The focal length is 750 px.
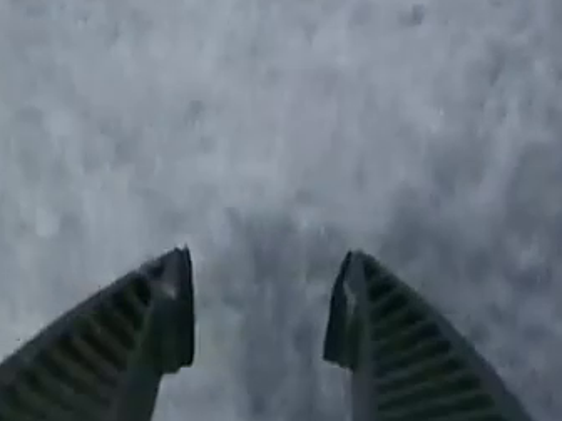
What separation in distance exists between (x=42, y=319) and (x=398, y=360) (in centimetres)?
7.7

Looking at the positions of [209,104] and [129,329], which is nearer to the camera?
[129,329]

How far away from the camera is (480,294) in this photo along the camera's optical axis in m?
0.150

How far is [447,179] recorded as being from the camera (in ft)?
0.509

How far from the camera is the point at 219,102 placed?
0.160 meters

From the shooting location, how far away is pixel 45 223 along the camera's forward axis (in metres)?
0.154

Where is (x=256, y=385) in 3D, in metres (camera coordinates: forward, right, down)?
(0.147, -0.005, 0.033)

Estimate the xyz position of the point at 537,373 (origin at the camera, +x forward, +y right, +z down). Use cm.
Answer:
(14.7, 4.8, 3.0)

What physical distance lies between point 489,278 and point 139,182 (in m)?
0.073

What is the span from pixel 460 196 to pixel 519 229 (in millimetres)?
13

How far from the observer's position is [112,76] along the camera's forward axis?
0.161 m

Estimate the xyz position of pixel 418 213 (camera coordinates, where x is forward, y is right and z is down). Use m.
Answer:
(0.154, 0.028, 0.000)

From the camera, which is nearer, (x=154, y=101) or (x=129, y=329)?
(x=129, y=329)

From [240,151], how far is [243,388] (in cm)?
4.8

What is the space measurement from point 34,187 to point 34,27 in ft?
0.120

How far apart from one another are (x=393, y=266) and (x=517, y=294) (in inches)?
0.95

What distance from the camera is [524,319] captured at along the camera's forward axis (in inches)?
5.88

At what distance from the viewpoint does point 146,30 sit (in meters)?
0.163

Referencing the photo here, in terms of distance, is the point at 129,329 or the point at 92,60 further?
the point at 92,60

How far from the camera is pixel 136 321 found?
11.3cm

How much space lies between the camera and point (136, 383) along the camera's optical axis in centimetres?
10.2
